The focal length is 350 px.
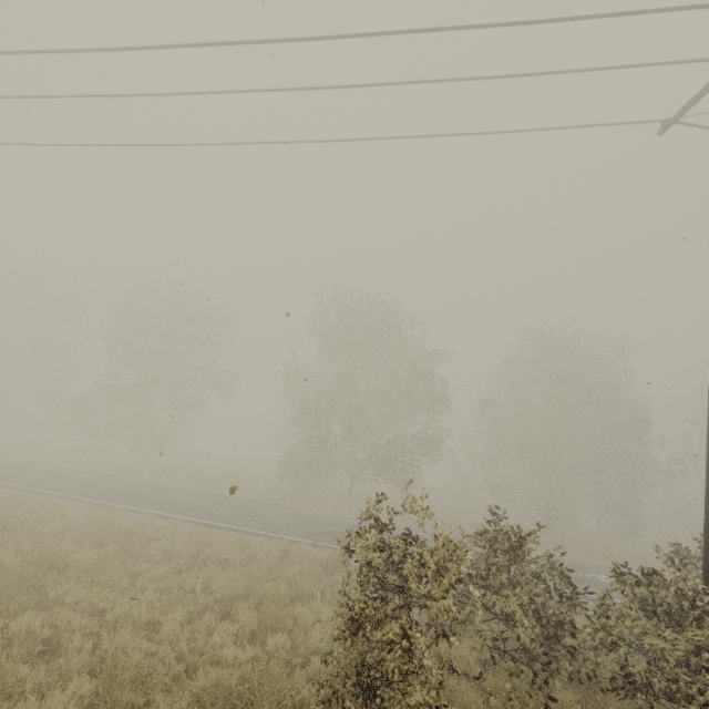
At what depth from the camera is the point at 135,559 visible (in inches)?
356

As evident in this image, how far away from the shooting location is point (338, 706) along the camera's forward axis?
16.2 ft

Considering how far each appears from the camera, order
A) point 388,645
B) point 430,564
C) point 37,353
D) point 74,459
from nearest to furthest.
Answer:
1. point 388,645
2. point 430,564
3. point 74,459
4. point 37,353

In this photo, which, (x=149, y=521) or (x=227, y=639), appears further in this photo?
(x=149, y=521)

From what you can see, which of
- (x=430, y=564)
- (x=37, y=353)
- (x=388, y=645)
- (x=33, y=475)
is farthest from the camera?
(x=37, y=353)

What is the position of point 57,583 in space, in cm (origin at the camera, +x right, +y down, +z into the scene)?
(-598, 460, 712)

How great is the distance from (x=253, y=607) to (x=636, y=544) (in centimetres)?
3243

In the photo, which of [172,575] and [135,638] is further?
[172,575]

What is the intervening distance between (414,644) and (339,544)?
1.84 metres

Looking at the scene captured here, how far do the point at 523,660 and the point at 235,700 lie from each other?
5.71 m

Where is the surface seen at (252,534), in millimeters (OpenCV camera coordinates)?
(-3875, 6808, 13406)

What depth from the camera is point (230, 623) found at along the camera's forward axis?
6617 millimetres

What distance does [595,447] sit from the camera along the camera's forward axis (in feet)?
80.4

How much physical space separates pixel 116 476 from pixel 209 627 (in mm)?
18212

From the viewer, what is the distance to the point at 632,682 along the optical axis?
201 inches

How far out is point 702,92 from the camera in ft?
24.1

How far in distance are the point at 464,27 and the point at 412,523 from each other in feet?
73.3

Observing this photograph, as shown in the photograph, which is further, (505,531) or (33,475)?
(33,475)

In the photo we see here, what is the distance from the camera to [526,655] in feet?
21.7

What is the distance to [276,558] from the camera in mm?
10406

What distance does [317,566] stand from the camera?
31.9 ft
